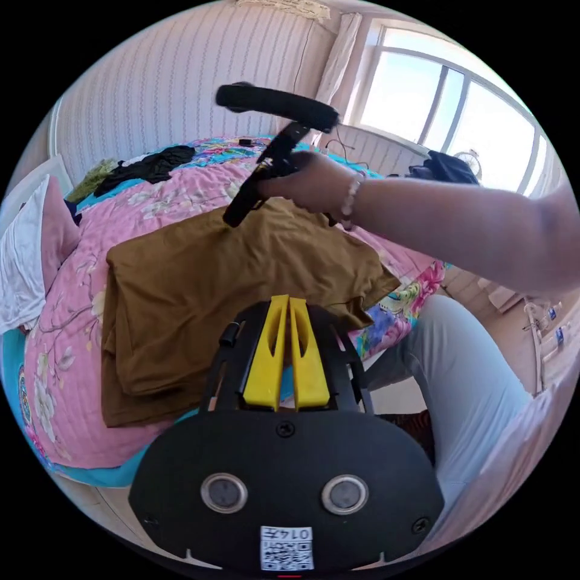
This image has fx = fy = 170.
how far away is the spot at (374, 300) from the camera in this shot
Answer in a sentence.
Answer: The camera is separated from the spot at (374, 300) by 27.3 cm.
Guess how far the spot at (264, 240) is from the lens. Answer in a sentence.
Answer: The spot at (264, 240) has a depth from the camera of 29.4 cm.
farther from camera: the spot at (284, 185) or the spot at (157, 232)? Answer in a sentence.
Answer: Between the spot at (157, 232) and the spot at (284, 185), the one that lies farther from the camera is the spot at (157, 232).
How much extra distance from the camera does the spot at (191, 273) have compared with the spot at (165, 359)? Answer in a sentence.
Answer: The difference in camera distance, the spot at (191, 273) minus the spot at (165, 359), is 7.0 cm.
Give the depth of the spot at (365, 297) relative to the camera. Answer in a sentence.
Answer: The spot at (365, 297) has a depth from the camera of 27.0 cm.
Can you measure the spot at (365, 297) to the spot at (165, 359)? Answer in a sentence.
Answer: In the real scene, the spot at (365, 297) and the spot at (165, 359) are separated by 30.3 cm, point to point.
